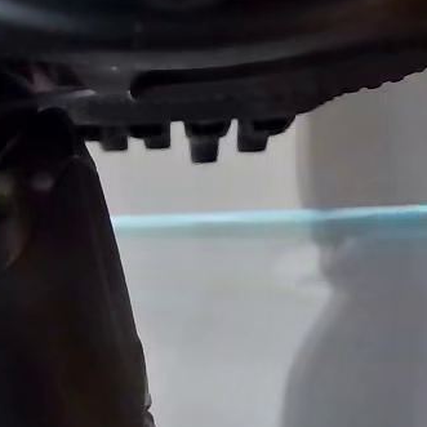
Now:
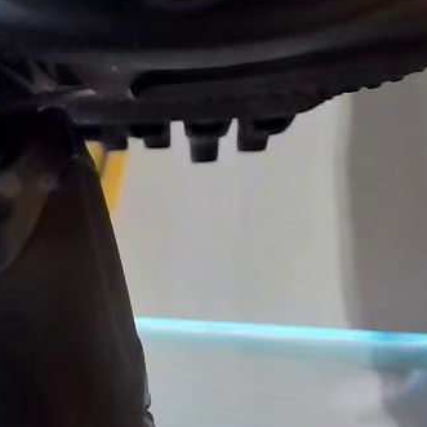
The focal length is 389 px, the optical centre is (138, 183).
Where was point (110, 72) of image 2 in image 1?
on the gripper
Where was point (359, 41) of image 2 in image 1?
on the gripper
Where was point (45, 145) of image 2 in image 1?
on the gripper
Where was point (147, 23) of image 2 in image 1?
on the gripper
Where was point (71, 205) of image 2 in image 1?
on the gripper
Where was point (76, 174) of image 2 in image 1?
on the gripper
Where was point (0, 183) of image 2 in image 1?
on the gripper
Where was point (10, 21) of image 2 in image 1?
on the gripper
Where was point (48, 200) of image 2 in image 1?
on the gripper
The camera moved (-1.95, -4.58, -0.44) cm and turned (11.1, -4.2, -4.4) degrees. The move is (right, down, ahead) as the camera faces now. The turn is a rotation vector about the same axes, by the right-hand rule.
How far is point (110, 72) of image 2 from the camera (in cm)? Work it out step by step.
In image 1: it moves with the camera, so can't triangulate
Estimated depth ≈ 6.5 cm
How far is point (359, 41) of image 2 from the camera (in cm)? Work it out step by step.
In image 1: it moves with the camera, so can't triangulate
Estimated depth ≈ 6.2 cm
